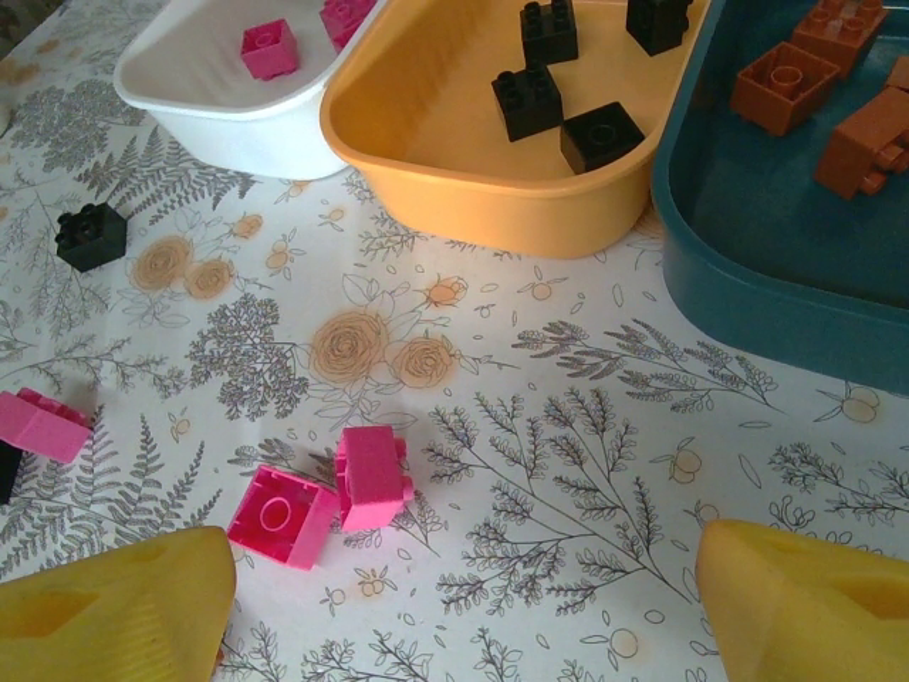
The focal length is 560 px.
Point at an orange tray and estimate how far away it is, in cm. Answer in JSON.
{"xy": [412, 117], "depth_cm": 32.2}
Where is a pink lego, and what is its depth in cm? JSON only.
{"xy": [43, 426], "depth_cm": 26.1}
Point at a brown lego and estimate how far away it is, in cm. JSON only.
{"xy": [781, 88], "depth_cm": 25.5}
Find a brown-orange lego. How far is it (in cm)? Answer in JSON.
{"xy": [838, 31], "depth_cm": 26.7}
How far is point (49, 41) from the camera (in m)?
0.516
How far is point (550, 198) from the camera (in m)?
0.214
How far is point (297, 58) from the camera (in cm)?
39.5
